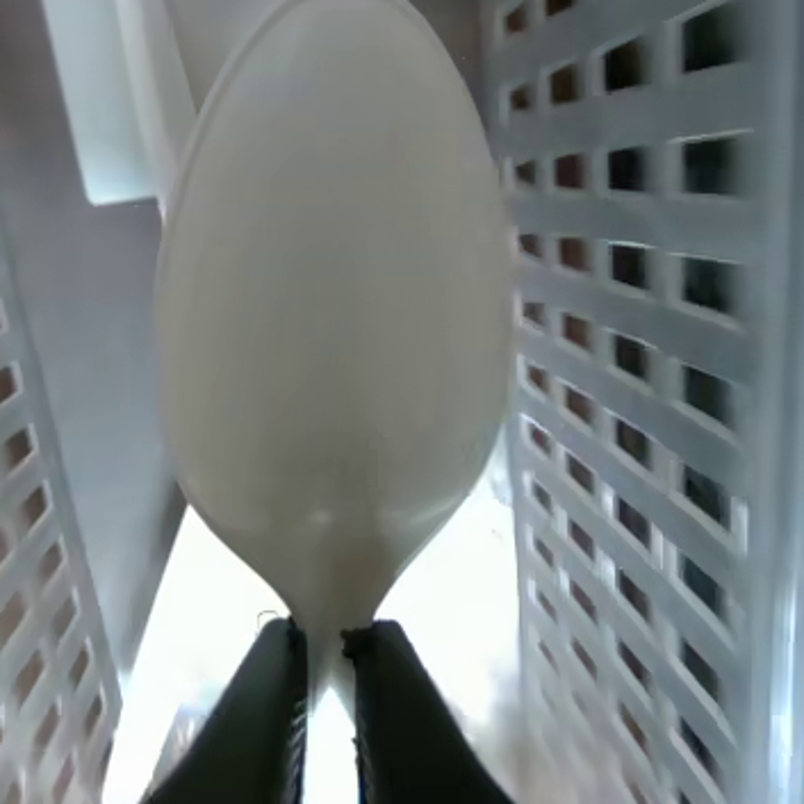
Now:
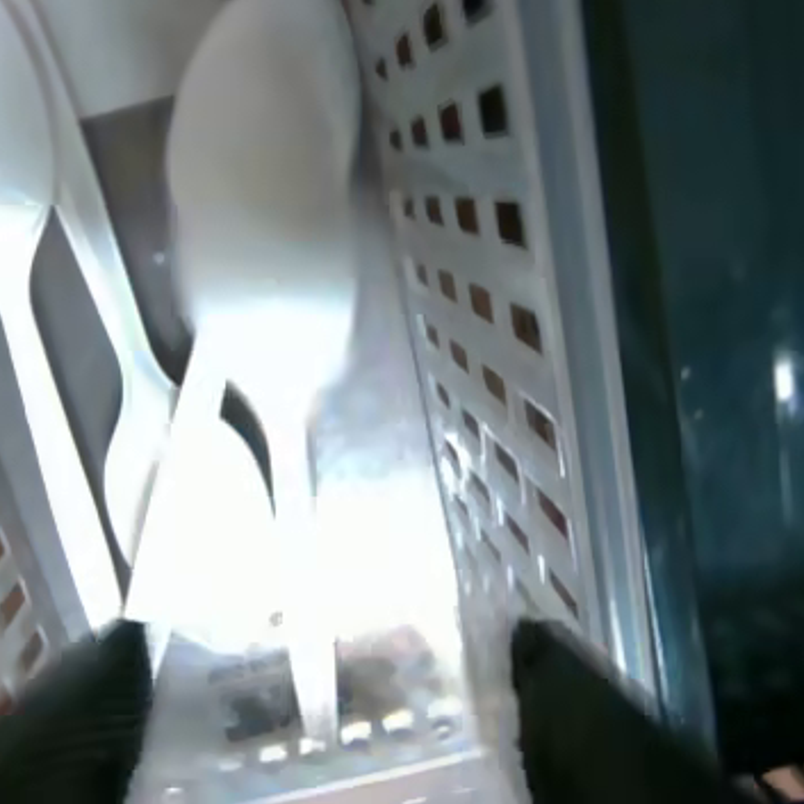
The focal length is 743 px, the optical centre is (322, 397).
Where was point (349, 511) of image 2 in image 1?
[424, 597]
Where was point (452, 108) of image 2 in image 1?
[637, 255]
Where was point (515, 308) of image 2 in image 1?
[692, 471]
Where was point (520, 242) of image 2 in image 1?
[719, 416]
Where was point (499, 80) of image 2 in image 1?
[728, 261]
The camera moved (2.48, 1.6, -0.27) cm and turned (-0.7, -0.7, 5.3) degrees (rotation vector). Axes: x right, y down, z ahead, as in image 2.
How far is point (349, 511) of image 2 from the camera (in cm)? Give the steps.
Match in image 1: (424, 597)
Lens distortion: small
Corrected for the turn = (424, 597) rotated by (0.7, 0.7, -5.3) degrees = (451, 577)
Shift in x = 451 - 349 = 102 px
Pixels from centre = 451 - 322 = 129 px
Depth = (focal length * move right - pixels from centre * move ahead) / shift = (743 * 2.48 - 129 * (-0.27)) / 102 = (1842.64 - (-34.83)) / 102 = 1877.47 / 102 = 18.4 cm
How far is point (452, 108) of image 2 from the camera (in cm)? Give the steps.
Match in image 1: (637, 255)
Lens distortion: small
Corrected for the turn = (637, 255) rotated by (0.7, 0.7, -5.3) degrees = (634, 216)
Shift in x = 634 - 452 = 182 px
Pixels from centre = 634 - 322 = 312 px
Depth = (focal length * move right - pixels from centre * move ahead) / shift = (743 * 2.48 - 312 * (-0.27)) / 182 = (1842.64 - (-84.24)) / 182 = 1926.88 / 182 = 10.6 cm
